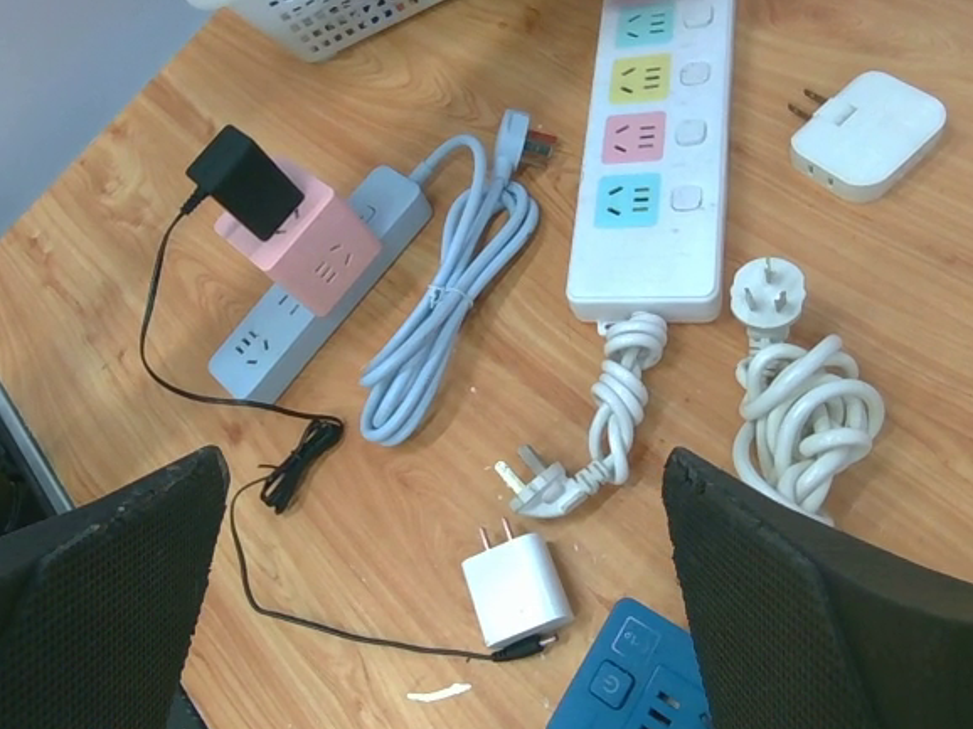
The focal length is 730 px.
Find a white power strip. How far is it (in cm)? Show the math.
Pixel: (648, 229)
Edges: (586, 142), (726, 148)
Apparent size = √((726 - 586)² + (148 - 142)²) = 140 px
Real size ≈ 7.7 cm
Distance from the camera = focal length · real size / apparent size = 730 · 7.7 / 140 = 40.1 cm
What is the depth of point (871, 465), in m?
0.33
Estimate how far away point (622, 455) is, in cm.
35.4
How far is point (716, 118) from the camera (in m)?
0.40
